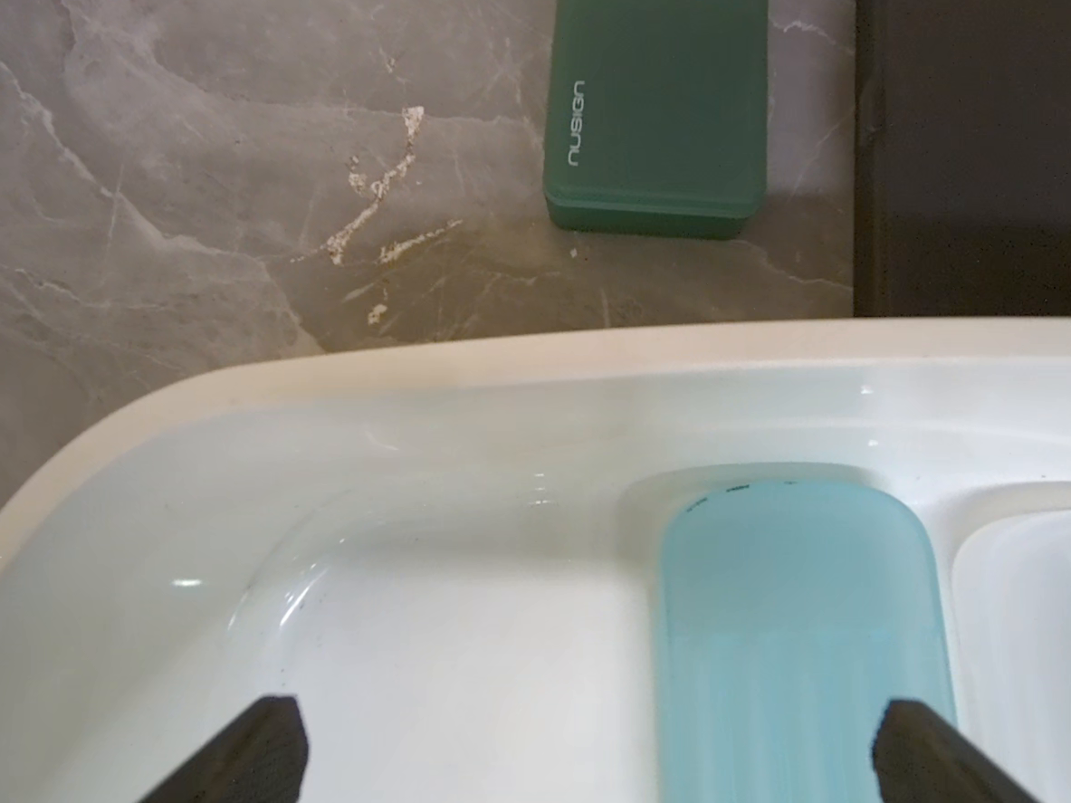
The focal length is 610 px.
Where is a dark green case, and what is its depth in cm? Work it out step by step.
Pixel: (661, 43)
Opposite edges: (552, 45), (767, 52)
Apparent span = √((767 − 552)² + (52 − 45)²) = 215 px
Real span ≈ 6.8 cm
Distance from the camera = focal length × real span ÷ apparent span = 610 × 6.8 ÷ 215 = 19.3 cm
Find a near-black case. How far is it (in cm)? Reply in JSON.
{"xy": [985, 98], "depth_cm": 18.8}
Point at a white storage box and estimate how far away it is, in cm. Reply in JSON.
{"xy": [459, 356], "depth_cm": 11.4}
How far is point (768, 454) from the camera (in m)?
0.161
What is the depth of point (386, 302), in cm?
20.2
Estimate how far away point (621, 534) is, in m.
0.184
